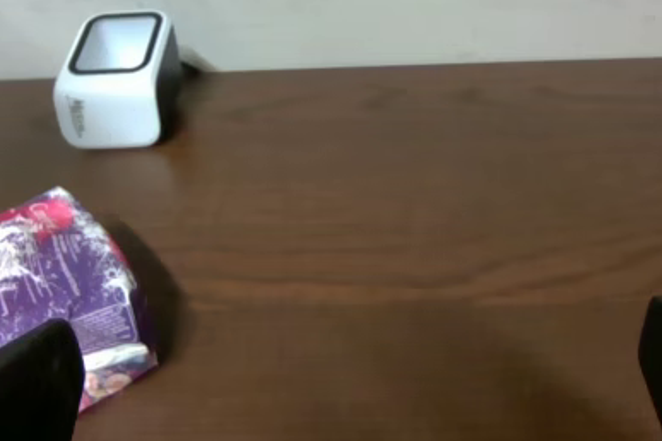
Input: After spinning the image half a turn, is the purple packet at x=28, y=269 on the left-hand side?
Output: no
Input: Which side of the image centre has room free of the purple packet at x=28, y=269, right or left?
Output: right
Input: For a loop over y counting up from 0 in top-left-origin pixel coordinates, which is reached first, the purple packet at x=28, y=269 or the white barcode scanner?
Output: the white barcode scanner
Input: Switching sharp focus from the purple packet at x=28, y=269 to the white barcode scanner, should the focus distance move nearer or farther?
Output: farther
